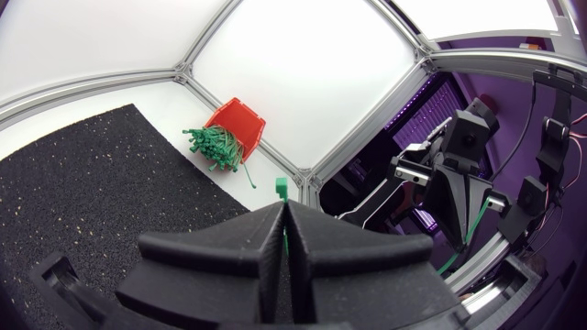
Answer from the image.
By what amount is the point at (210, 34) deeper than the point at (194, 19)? Roughly 10.7 cm.
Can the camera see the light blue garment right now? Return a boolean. False
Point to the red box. (237, 121)
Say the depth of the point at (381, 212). Somewhere near 135.4 cm.
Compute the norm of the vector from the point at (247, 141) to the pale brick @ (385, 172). There isn't a pale brick in this view.
